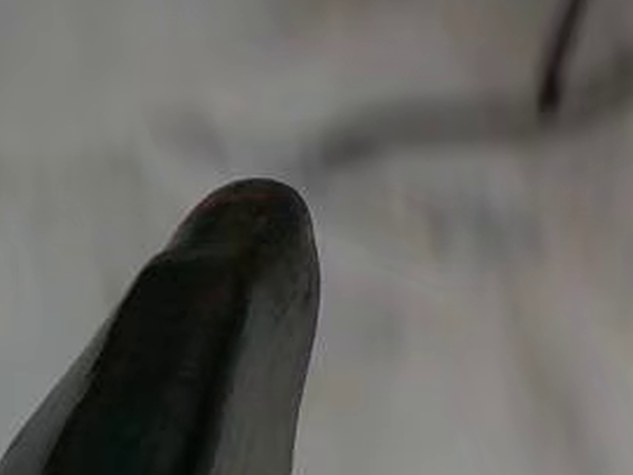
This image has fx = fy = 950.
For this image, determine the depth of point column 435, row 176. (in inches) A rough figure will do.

Looks like 35 in.

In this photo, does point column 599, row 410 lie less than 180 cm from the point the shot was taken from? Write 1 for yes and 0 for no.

1

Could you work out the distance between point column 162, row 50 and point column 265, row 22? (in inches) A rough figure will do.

About 4 in.

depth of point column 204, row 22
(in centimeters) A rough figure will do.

Roughly 97 cm from the viewpoint.

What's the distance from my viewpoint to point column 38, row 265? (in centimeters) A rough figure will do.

Maybe 87 cm.

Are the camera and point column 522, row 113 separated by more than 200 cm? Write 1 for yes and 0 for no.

0

